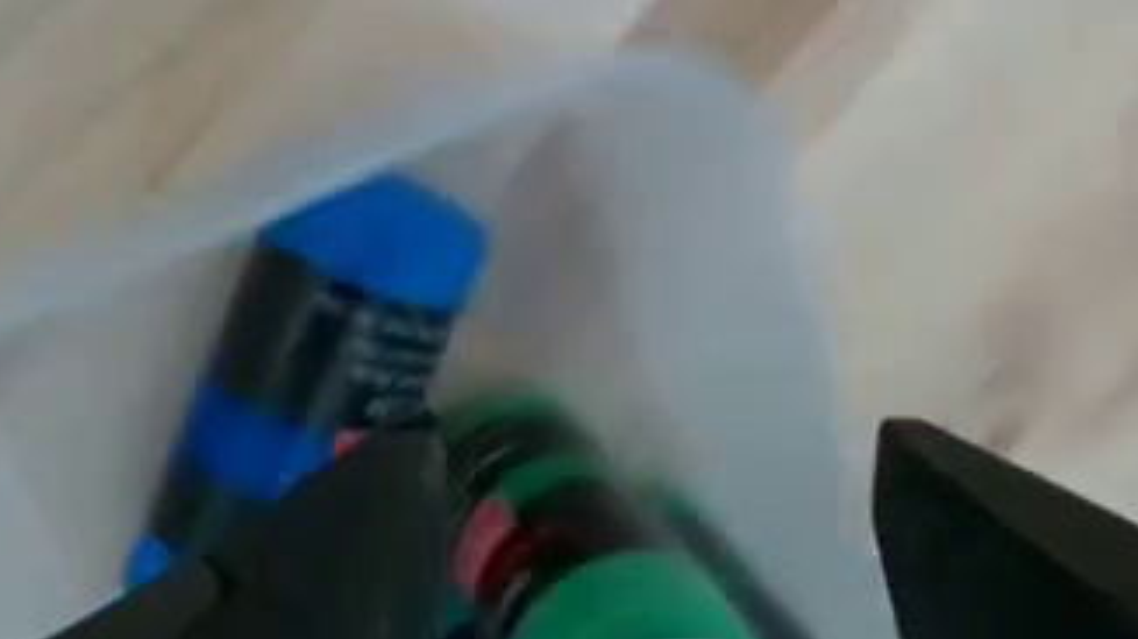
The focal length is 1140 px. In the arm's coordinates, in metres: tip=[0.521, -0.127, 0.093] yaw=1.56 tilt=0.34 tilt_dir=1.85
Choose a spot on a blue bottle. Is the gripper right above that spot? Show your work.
Blue bottle: pixel (315, 347)
Going straight down, the gripper lands at: (468, 263)
Offset right in the picture ≈ -0.025 m
Offset up in the picture ≈ -0.009 m
Picture right, in the arm's axes = (cos(yaw), sin(yaw)) = (cos(1.56), sin(1.56)) = (0.011, 1.000)
Picture up, in the arm's axes = (-sin(yaw), cos(yaw)) = (-1.000, 0.011)
Move = offset right × picture right + offset up × picture up = -0.025 × (0.011, 1.000) + (-0.009) × (-1.000, 0.011) = (0.009, -0.025) m
Target = tip + move = (0.521, -0.127) + (0.009, -0.025) = (0.530, -0.152) m
Distance to move = √(0.009² + (-0.025)²) = 0.027 m
Lined up (within 0.02 m)? 0.027 ≥ 0.02, so no
